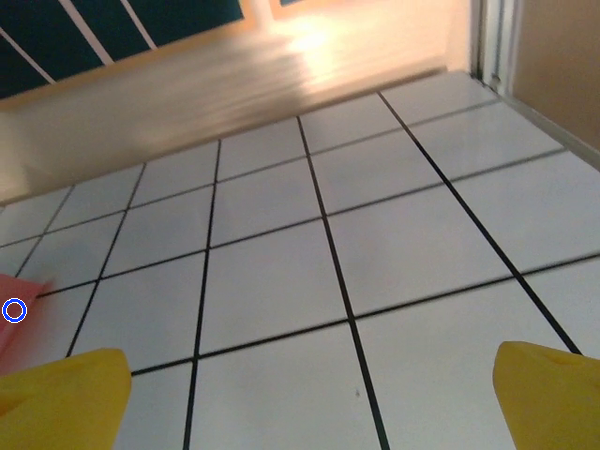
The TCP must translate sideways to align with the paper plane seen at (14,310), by 0.23 m left.
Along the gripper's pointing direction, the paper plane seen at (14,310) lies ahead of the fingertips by 0.16 m.
